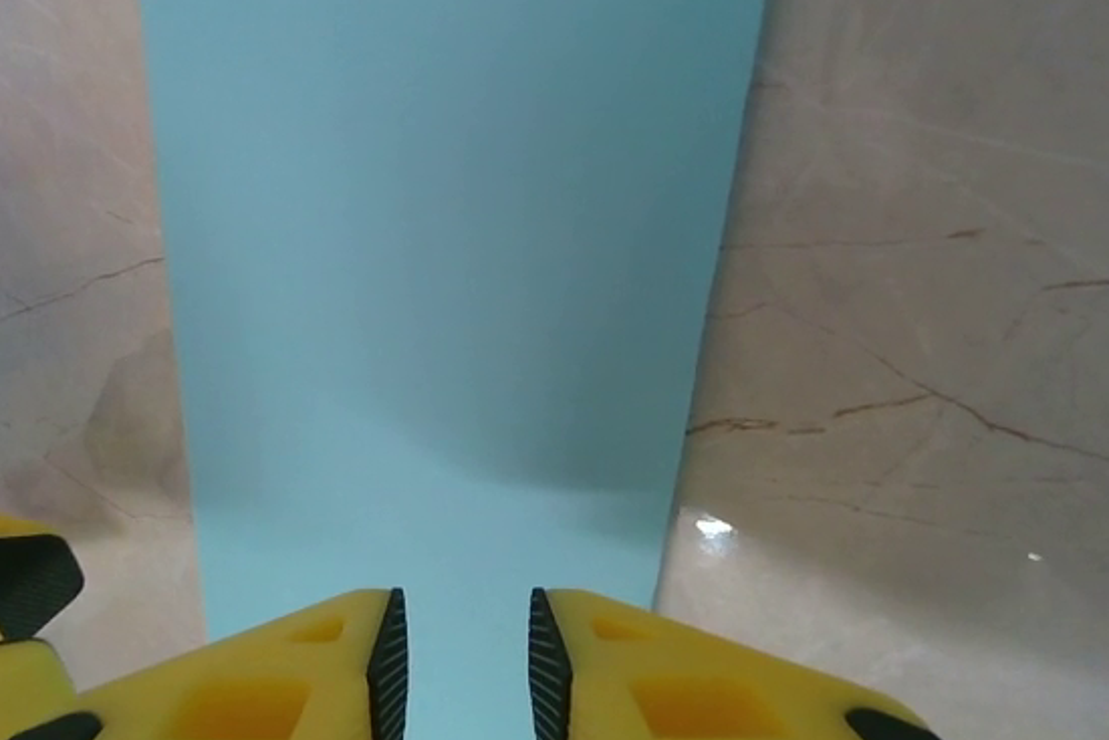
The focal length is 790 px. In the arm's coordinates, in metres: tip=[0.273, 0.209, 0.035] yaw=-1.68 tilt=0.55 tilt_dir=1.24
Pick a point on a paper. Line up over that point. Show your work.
Paper: at (464, 206)
Spot straight below the gripper: (560, 519)
Offset right in the image ≈ -0.015 m
Offset up in the image ≈ 0.045 m
Image right, in the arm's axes = (cos(yaw), sin(yaw)) = (cos(-1.68), sin(-1.68)) = (-0.109, -0.994)
Image up, in the arm's axes = (-sin(yaw), cos(yaw)) = (0.994, -0.109)
Move = offset right * image right + offset up * image up = -0.015 * (-0.109, -0.994) + 0.045 * (0.994, -0.109) = (0.046, 0.010) m
Goal = tip + move = (0.273, 0.209) + (0.046, 0.010) = (0.319, 0.219) m
Length of the move = sqrt(0.046^2 + 0.010^2) = 0.047 m
Lined up before moving (within 0.02 m)? 0.047 >= 0.02, so no
